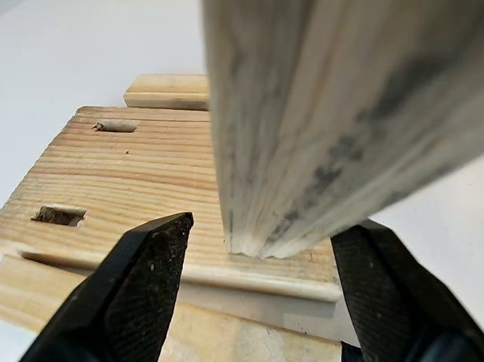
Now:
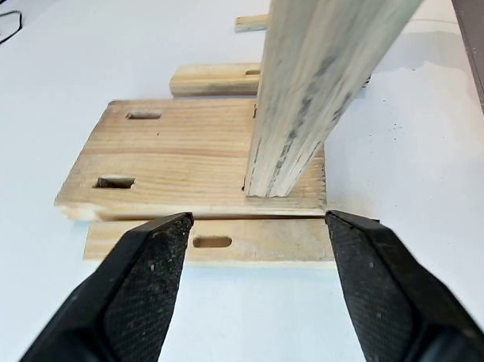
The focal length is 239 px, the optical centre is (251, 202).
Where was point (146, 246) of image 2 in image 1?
on the gripper
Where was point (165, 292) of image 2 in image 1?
on the gripper
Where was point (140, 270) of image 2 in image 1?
on the gripper
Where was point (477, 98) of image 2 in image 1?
out of view
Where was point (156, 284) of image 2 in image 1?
on the gripper
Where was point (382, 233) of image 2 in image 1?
on the gripper
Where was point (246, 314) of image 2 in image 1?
out of view
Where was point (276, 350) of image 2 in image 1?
out of view
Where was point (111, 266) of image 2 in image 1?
on the gripper
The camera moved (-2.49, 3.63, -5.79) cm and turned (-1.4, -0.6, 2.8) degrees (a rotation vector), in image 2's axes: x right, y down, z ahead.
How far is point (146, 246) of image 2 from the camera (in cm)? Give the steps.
In image 1: it moves with the camera, so can't triangulate
Depth by eye ~ 6.6 cm
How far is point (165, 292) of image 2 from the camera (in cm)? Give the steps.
In image 1: it moves with the camera, so can't triangulate
Depth by eye ~ 7.7 cm
